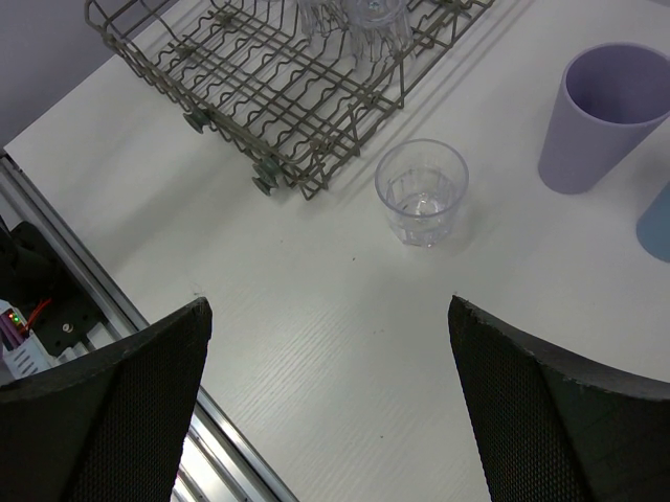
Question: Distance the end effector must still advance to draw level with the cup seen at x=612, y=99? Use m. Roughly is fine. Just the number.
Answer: 0.26

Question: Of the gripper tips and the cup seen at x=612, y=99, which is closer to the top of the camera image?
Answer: the cup seen at x=612, y=99

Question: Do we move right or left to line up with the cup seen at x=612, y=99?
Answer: right

